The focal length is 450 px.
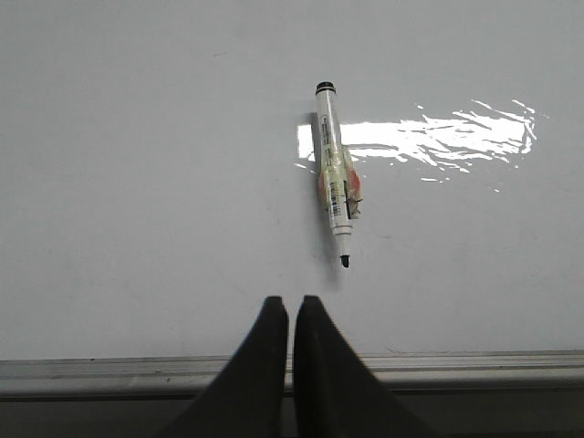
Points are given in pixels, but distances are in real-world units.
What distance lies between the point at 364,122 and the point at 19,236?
0.856ft

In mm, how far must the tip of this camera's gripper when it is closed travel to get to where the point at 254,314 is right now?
189

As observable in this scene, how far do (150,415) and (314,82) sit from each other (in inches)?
10.41

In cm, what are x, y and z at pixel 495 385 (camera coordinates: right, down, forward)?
(12.9, 11.7, 28.8)

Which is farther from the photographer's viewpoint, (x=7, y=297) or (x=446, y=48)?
(x=446, y=48)

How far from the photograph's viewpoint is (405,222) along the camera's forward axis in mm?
325

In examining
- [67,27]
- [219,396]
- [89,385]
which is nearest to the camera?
[219,396]

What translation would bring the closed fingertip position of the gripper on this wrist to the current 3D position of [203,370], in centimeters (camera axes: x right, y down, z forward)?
(-5.5, 7.3, 16.5)

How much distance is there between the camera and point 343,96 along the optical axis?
0.361 metres

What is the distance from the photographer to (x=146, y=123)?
1.132 feet

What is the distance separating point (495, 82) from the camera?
37.1cm

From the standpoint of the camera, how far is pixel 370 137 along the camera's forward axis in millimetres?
349

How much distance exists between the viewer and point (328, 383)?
7.5cm

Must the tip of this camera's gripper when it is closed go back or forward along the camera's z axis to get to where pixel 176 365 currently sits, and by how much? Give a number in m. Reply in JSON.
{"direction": "forward", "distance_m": 0.167}

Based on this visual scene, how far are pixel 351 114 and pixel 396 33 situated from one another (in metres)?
0.090

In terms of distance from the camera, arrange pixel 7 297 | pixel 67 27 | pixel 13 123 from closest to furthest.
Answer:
pixel 7 297 < pixel 13 123 < pixel 67 27

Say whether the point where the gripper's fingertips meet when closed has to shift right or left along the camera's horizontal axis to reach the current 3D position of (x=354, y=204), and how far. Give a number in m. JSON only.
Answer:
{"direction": "right", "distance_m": 0.044}

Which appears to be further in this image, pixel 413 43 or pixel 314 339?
pixel 413 43

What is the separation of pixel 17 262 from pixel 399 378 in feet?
0.856

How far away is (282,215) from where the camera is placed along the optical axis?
32.4 centimetres

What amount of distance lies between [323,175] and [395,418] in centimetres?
25.4

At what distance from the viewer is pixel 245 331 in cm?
29.5

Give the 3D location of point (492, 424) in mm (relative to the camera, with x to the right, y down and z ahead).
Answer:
(135, 151, 307)

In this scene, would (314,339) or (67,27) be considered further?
(67,27)

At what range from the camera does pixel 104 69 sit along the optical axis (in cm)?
36.0

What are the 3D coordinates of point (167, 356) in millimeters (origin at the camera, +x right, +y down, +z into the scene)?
(-80, 99, 288)

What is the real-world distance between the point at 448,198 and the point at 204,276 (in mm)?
184
